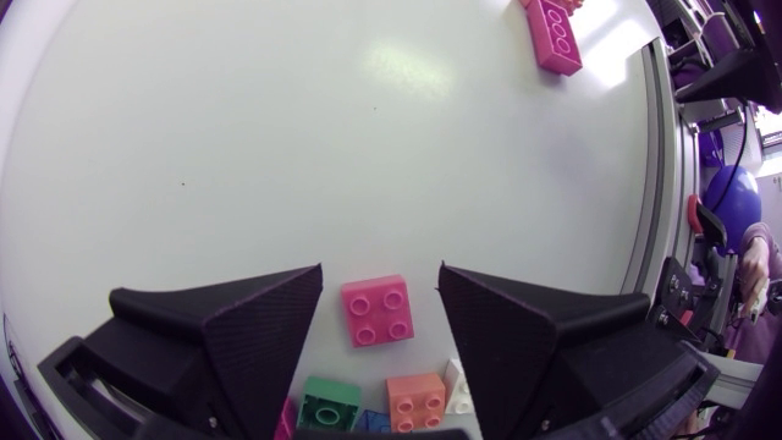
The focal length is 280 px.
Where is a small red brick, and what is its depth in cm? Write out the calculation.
Location: (378, 311)
Edge pixels: (345, 317), (408, 305)
Apparent size = sqrt((408 - 345)**2 + (317 - 305)**2) = 64 px
Physical size ~ 3.1 cm
Distance from the camera = focal length * physical size / apparent size = 280 * 3.1 / 64 = 13.6 cm
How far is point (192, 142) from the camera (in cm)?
14.6
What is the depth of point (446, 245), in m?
0.15
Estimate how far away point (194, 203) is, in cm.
14.3
